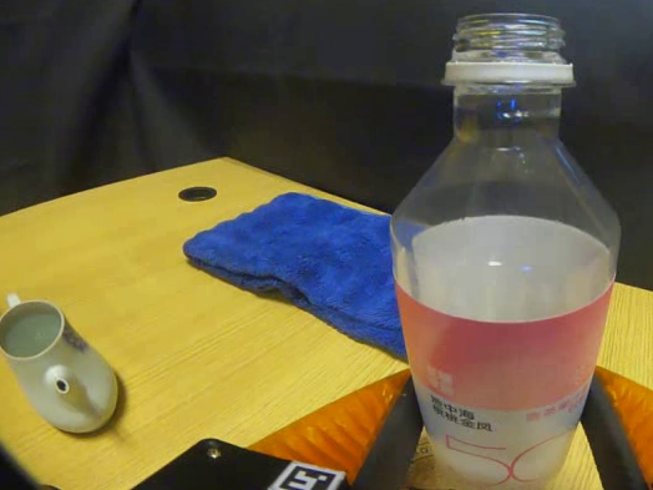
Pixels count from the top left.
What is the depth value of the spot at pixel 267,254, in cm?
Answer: 33.7 cm or so.
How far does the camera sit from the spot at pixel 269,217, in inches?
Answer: The spot at pixel 269,217 sits about 16.3 in away.
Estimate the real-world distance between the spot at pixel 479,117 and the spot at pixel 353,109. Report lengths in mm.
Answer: About 426 mm.
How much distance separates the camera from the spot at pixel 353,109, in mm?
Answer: Looks like 475 mm.
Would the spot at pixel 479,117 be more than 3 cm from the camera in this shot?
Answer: Yes
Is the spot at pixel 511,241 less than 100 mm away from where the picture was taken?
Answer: Yes
